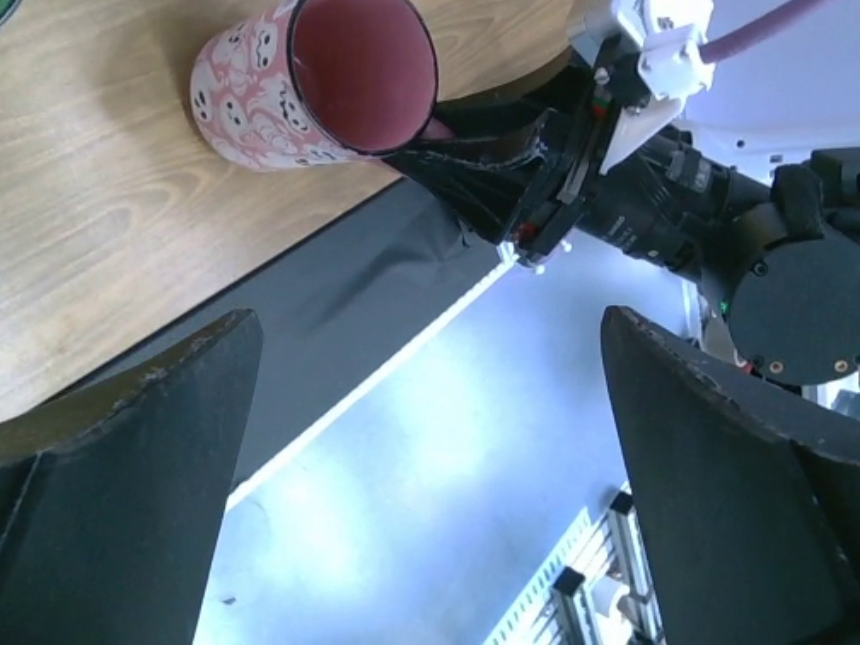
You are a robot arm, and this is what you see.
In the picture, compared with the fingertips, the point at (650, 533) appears lower.
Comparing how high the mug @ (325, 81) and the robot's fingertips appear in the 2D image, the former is higher.
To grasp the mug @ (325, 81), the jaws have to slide left.
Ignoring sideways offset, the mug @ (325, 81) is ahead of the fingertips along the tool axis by 208 millimetres.
